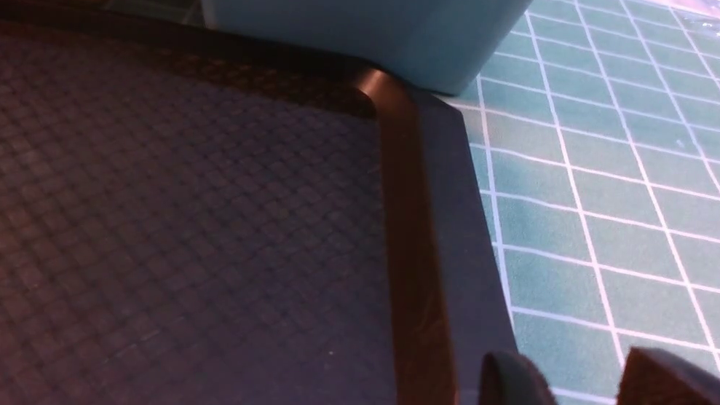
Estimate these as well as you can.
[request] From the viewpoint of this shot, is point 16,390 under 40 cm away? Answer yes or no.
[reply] yes
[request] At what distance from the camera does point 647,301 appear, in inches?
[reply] 13 in
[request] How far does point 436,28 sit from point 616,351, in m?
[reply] 0.20 m
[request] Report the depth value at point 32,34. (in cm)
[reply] 36 cm
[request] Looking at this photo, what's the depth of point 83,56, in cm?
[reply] 36 cm
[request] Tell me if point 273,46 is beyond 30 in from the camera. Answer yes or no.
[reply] no
